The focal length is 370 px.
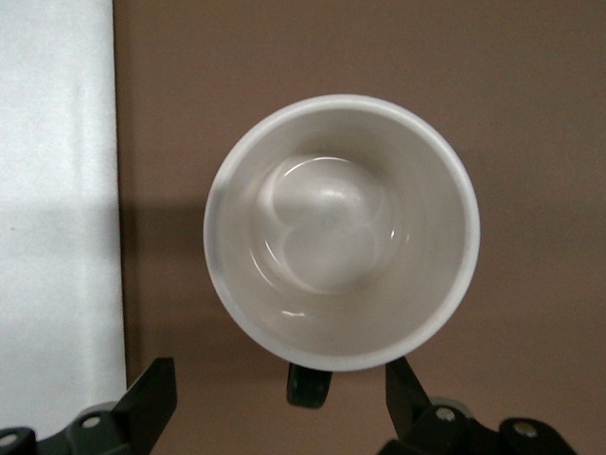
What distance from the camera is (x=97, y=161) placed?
8.33 inches

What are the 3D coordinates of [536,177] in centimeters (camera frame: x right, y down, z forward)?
(13.4, -3.0, 21.0)

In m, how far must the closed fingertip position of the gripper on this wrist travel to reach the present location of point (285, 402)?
0.07

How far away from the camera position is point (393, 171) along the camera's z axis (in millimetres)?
185

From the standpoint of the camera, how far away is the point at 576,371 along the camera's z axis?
0.718ft

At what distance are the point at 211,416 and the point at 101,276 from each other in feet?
0.35

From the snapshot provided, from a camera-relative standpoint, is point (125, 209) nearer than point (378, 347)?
No

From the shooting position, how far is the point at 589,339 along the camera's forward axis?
21.7cm

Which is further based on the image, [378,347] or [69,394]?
[69,394]

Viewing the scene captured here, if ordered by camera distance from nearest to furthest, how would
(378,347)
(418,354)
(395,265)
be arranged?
(378,347)
(395,265)
(418,354)

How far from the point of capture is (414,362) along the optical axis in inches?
8.66

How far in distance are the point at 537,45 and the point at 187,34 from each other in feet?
0.65

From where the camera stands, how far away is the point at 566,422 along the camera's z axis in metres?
0.22

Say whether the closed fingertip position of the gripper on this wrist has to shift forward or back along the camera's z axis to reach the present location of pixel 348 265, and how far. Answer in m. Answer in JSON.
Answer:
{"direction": "forward", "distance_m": 0.045}

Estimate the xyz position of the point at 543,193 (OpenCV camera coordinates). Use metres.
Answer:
(0.138, -0.020, 0.211)

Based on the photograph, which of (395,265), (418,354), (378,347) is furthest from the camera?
(418,354)

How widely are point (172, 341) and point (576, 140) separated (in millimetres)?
264

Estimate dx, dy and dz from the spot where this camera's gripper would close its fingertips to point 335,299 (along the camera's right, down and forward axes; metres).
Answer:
(0.028, -0.020, 0.042)

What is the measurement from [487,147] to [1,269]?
0.968 ft

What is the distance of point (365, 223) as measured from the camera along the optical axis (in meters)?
0.21

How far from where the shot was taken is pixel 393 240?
8.01 inches

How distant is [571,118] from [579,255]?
0.08m

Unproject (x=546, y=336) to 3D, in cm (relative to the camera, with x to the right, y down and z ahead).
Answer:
(14.5, 6.5, 21.7)

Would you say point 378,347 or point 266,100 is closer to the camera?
point 378,347

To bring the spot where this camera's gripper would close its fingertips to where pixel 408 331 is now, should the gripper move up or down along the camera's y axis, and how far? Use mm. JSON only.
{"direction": "up", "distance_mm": 21}

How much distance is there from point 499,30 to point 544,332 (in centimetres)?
17.7

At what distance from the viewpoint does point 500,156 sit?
20.9 centimetres
